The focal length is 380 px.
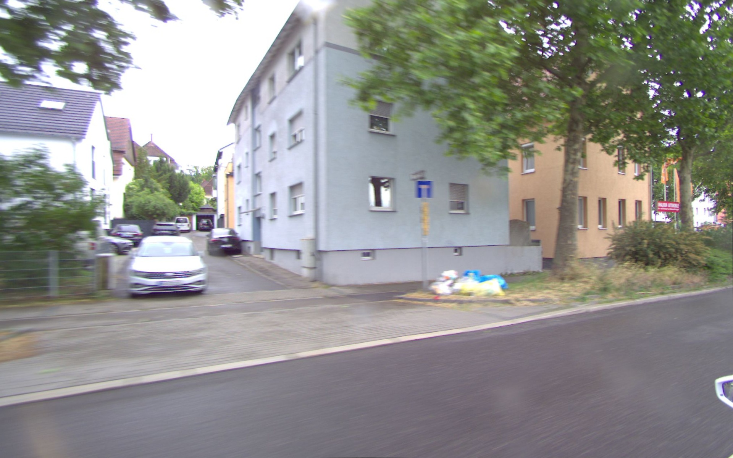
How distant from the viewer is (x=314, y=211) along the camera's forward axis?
1260 cm

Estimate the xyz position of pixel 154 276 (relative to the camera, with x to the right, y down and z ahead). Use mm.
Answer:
(-5449, 1084, 9530)

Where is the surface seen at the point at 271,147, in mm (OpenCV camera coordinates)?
(-4529, -3780, 17458)

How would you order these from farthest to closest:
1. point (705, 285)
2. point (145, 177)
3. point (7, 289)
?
point (145, 177), point (705, 285), point (7, 289)

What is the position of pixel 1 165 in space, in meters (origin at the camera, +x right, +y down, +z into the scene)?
(-8.35, -1.46, 8.54)

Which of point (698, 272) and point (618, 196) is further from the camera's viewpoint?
point (618, 196)

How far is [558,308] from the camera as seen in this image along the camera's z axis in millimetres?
7208

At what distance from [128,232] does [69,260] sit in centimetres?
1637

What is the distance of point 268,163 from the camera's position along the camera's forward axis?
57.2 ft

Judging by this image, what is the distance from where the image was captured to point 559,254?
33.7 ft

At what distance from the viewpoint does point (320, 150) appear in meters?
12.3

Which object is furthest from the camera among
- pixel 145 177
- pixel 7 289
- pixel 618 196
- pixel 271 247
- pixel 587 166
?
pixel 145 177

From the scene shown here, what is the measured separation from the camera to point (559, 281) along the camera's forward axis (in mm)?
9388

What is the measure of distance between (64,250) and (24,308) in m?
2.45

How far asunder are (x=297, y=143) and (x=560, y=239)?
9518mm

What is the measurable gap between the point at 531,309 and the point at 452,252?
7.84m

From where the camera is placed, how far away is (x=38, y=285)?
9161mm

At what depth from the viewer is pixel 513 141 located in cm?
837

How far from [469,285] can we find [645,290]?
477cm

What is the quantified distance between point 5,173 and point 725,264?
21.6 meters

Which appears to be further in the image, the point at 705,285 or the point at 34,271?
the point at 705,285

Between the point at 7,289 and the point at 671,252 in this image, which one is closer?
the point at 7,289

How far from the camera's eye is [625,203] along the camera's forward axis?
2186 centimetres
